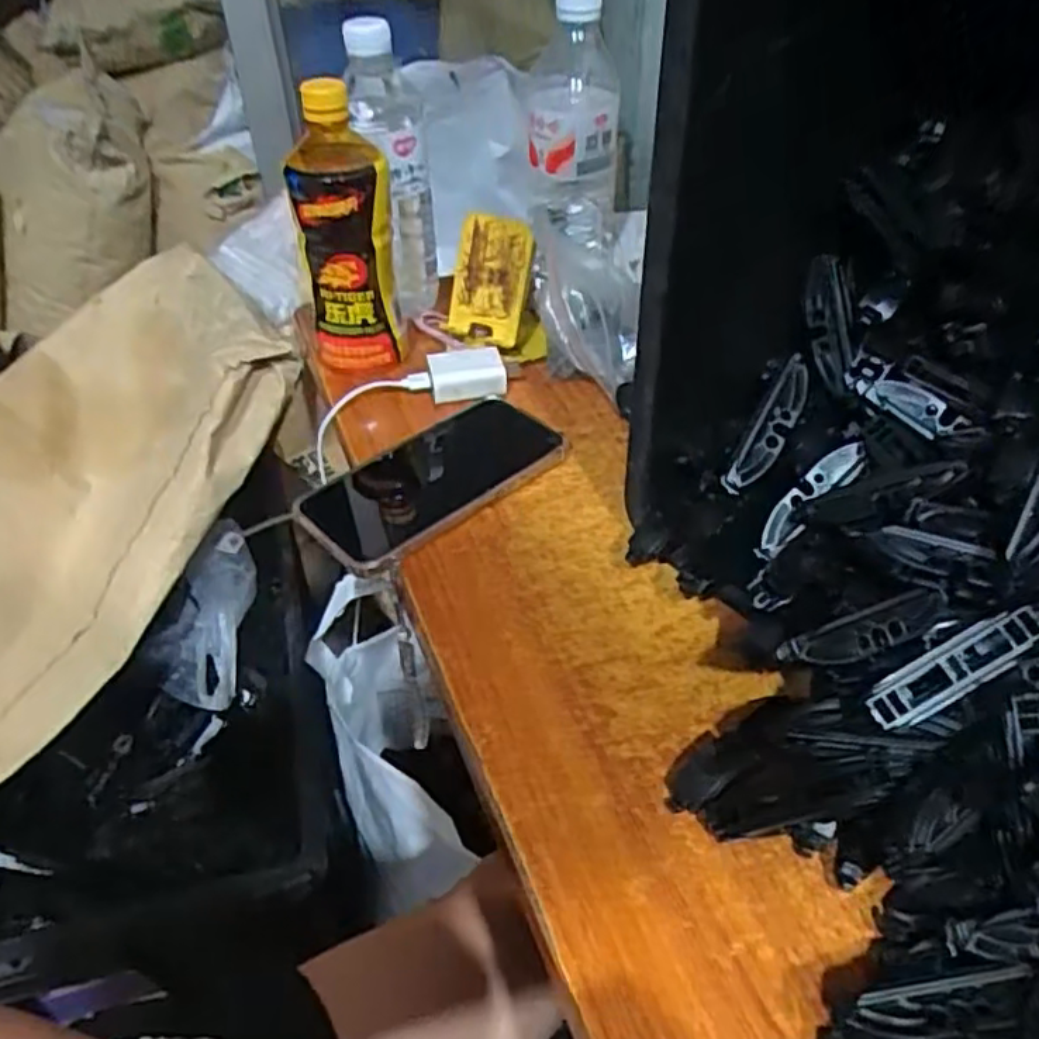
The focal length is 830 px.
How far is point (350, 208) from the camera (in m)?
0.545
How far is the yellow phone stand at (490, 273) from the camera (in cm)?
62.1
